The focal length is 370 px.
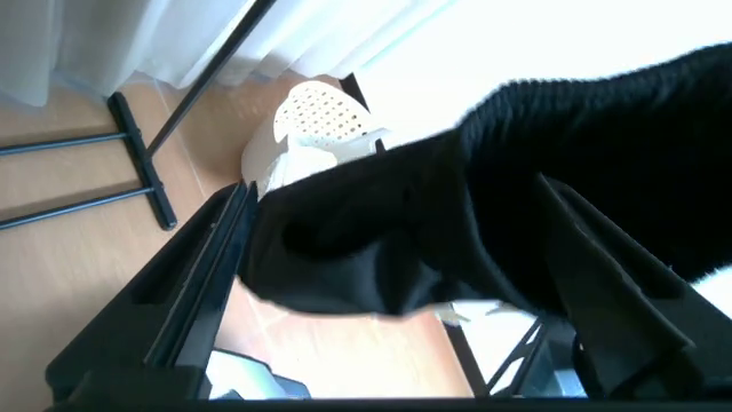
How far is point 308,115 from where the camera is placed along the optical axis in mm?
1207

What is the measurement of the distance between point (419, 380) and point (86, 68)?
1466 mm

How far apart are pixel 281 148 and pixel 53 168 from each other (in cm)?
54.5

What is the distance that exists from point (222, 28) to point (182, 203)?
0.48 m

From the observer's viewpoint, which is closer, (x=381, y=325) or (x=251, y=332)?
(x=251, y=332)

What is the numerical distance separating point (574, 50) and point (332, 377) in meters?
1.33

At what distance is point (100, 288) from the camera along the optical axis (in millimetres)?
874

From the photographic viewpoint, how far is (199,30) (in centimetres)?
89.9

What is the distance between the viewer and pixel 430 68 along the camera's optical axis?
1.45 meters

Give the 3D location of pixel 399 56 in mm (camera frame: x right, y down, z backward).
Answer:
(145, -600, -1495)

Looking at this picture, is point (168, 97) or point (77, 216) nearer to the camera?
point (77, 216)

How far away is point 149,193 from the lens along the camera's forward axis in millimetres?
1005

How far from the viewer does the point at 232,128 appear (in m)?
1.25

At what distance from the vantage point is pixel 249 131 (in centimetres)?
129.0

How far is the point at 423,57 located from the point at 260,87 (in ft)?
2.10

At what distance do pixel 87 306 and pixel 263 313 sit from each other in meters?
0.45

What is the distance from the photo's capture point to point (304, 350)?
1.19 metres

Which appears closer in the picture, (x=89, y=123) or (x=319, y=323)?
(x=89, y=123)

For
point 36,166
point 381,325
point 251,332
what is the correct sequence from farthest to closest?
point 381,325 → point 251,332 → point 36,166

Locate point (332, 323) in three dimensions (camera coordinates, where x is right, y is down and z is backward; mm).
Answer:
(-110, 410, -1298)

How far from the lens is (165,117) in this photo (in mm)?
1102

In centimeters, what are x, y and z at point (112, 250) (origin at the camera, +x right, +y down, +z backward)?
(-62.3, 11.0, -91.4)

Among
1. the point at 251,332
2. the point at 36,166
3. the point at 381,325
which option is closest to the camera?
the point at 36,166
